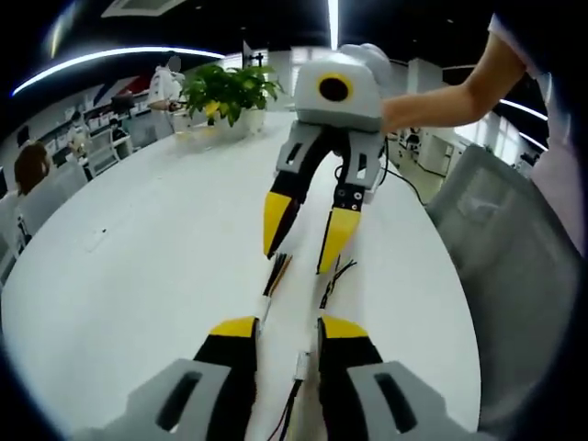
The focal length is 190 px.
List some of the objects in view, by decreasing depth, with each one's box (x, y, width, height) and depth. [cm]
green potted plant: [183, 64, 101, 64], 50.8 cm
black wire connector cable: [256, 254, 36, 80], 20.8 cm
black wire connector cable: [319, 256, 38, 55], 18.4 cm

